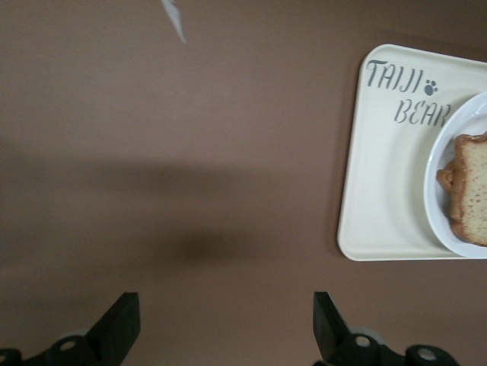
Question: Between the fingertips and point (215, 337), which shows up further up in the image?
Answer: the fingertips

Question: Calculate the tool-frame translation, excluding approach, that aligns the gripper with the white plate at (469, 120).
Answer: right by 29.5 centimeters / up by 12.8 centimeters

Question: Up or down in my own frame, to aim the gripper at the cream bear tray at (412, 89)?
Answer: up

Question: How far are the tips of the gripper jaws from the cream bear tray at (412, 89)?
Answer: 34.7 centimeters

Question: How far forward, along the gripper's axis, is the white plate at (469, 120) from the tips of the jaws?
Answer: 22.2 centimeters

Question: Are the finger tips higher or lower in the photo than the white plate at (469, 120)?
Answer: lower

